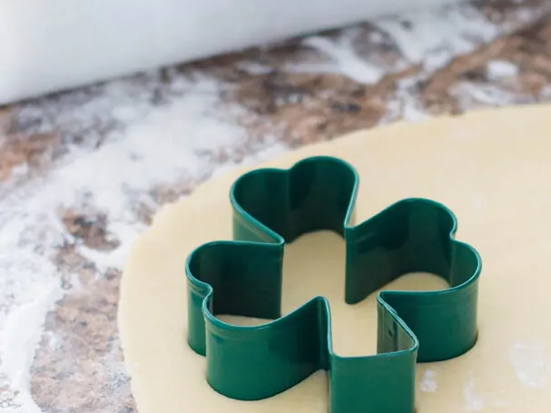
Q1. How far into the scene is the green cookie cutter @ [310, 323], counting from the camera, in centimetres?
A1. 47.0 centimetres

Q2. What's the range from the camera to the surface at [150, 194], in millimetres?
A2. 533 millimetres

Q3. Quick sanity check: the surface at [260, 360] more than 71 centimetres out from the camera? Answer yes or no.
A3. no

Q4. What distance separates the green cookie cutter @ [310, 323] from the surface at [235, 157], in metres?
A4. 0.092 metres

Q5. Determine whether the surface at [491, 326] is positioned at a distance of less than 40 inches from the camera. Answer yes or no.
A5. yes

